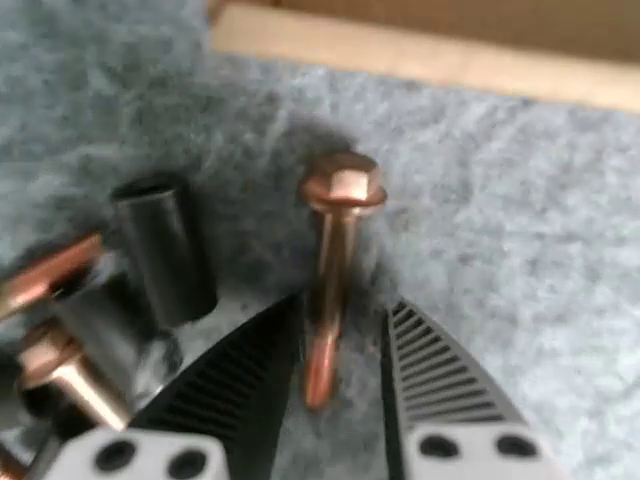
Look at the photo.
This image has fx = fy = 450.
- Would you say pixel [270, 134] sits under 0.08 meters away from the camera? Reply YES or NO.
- NO
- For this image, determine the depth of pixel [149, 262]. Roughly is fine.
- 0.10 meters
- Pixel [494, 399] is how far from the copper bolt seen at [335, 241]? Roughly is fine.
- 0.05 meters
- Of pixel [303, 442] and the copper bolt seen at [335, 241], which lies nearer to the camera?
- the copper bolt seen at [335, 241]
